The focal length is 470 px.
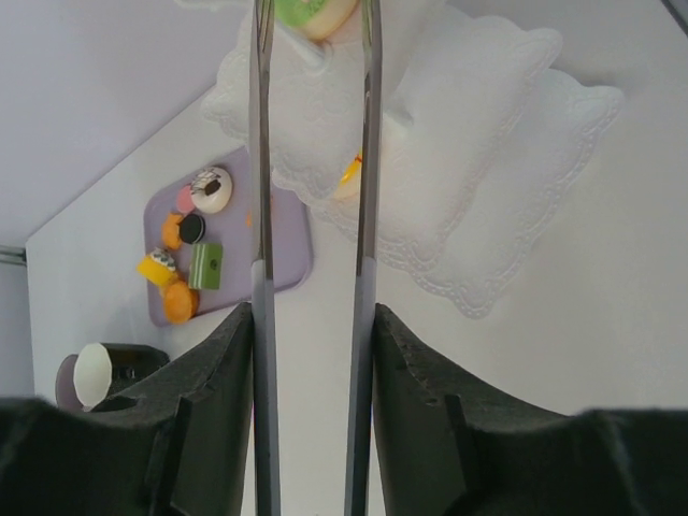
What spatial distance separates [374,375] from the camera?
0.412ft

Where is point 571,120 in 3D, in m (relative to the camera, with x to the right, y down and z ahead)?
(0.214, -0.129, 0.446)

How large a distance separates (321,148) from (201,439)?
9.17 inches

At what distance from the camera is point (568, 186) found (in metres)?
0.438

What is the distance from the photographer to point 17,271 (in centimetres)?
99.3

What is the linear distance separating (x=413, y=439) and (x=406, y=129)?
1.111ft

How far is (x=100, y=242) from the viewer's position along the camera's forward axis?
82.1 centimetres

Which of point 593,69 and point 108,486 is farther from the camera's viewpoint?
point 593,69

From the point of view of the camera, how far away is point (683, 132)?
407 mm

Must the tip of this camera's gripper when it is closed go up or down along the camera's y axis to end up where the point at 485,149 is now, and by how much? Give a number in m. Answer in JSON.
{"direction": "up", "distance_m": 0.097}

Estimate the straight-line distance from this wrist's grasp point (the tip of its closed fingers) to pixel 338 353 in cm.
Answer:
40.3

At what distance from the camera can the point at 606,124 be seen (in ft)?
1.412

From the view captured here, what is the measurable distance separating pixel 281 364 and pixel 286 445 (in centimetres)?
9.6

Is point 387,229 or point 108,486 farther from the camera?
point 387,229

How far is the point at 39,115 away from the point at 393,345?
791 mm

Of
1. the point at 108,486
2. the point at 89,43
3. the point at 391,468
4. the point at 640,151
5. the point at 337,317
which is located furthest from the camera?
the point at 89,43

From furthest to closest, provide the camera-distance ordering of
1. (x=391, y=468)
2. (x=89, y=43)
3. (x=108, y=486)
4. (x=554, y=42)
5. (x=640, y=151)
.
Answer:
(x=89, y=43), (x=640, y=151), (x=554, y=42), (x=391, y=468), (x=108, y=486)

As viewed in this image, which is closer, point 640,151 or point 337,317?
point 640,151

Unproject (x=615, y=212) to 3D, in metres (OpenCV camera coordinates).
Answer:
(0.241, -0.041, 0.423)

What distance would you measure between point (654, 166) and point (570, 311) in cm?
14.4

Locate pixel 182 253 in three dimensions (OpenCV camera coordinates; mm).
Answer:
(-248, -7, 696)

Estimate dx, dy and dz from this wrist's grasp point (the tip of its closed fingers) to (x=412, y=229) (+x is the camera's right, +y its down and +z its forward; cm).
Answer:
(6.4, -4.0, 22.8)

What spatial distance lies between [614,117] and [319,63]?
29.5 centimetres

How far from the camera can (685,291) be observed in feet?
1.277

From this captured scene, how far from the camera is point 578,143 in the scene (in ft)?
1.444

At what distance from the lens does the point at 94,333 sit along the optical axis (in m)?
0.789

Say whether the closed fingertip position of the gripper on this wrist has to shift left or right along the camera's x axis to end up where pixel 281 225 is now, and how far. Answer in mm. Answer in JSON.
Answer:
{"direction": "left", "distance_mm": 74}
